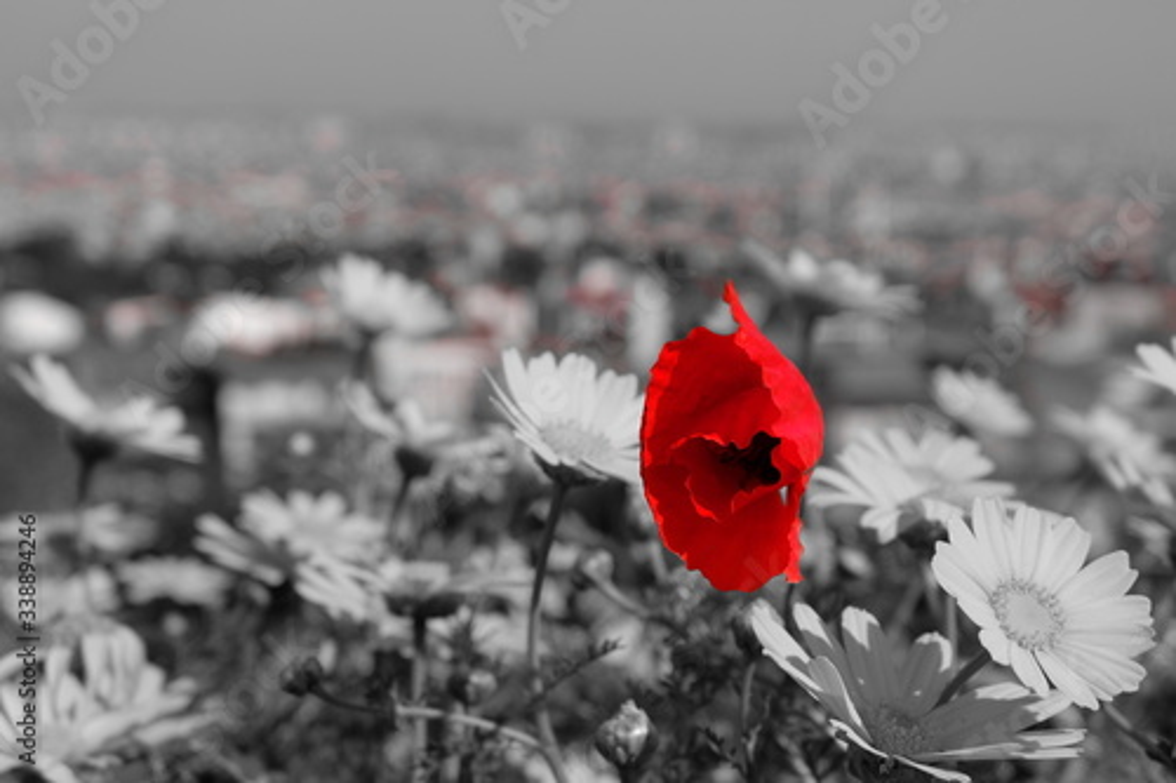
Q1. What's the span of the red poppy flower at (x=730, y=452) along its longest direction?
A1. 5.6 centimeters.

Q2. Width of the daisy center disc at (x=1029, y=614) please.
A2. 1.4 centimeters.

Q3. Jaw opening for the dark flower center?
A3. 1.3 centimeters.

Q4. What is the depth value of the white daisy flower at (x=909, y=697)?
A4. 32.7 centimeters.

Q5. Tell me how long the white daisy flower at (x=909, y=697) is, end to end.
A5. 6.4 centimeters.

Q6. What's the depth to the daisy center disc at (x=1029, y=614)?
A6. 32.0 centimeters.

